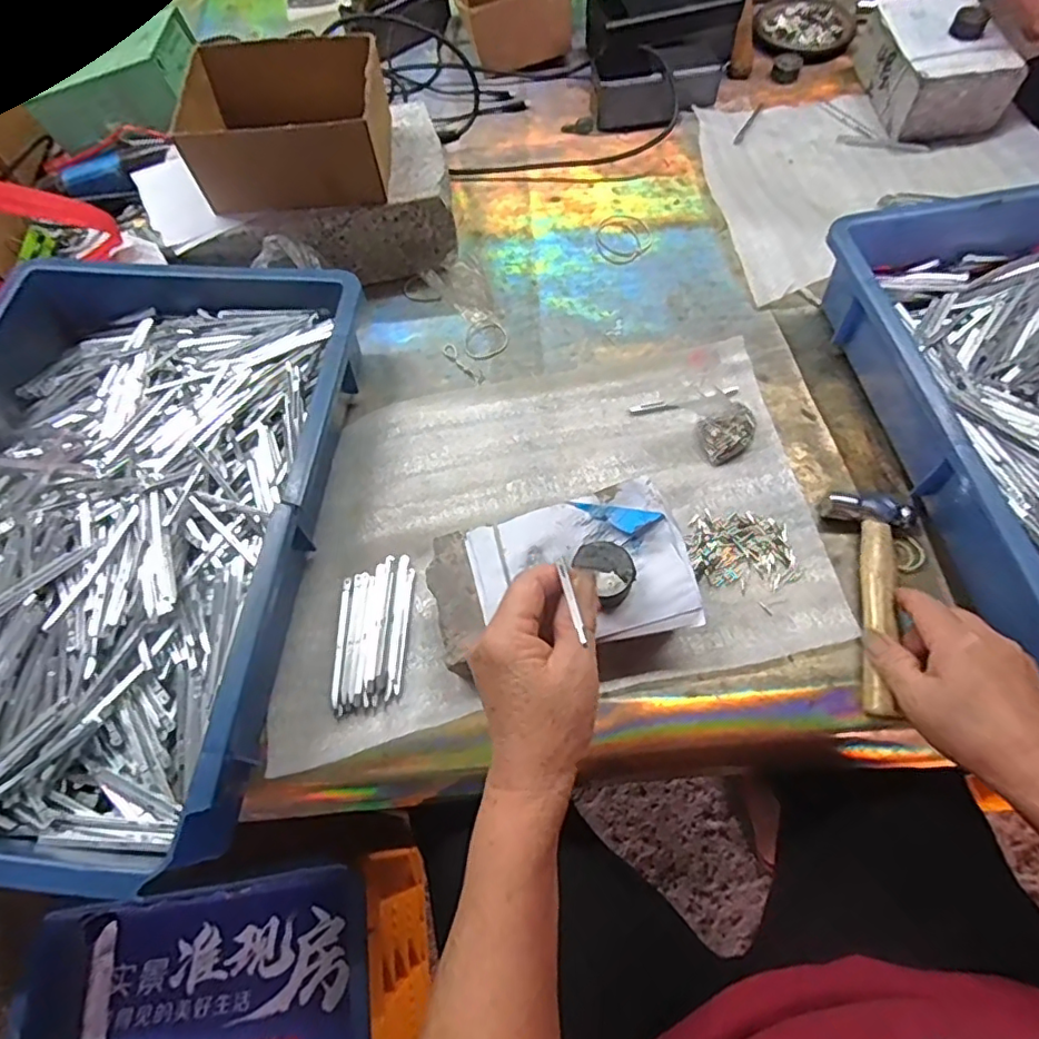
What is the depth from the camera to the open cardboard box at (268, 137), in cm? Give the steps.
Edge pixels: (171, 127), (392, 127)
Real span parallel to the image plane ≈ 18.4 cm
Span in the image = 392 − 171 = 221 px
Focal length ≈ 620 px
Distance from the camera = focal length × real span ÷ span in the image = 620 × 18.4 ÷ 221 = 51.6 cm
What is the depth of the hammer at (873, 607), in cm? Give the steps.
Edge pixels: (878, 494), (867, 715)
Real span parallel to the image plane ≈ 14.9 cm
Span in the image = √((878 − 867)² + (715 − 494)²) = 221 px
Distance from the camera = focal length × real span ÷ span in the image = 620 × 14.9 ÷ 221 = 41.8 cm
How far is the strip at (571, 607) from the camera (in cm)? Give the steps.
Edge pixels: (559, 560), (586, 646)
Real span parallel to the image plane ≈ 4.4 cm
Span in the image = √((586 − 559)² + (646 − 560)²) = 90 px
Distance from the camera = focal length × real span ÷ span in the image = 620 × 4.4 ÷ 90 = 30.3 cm
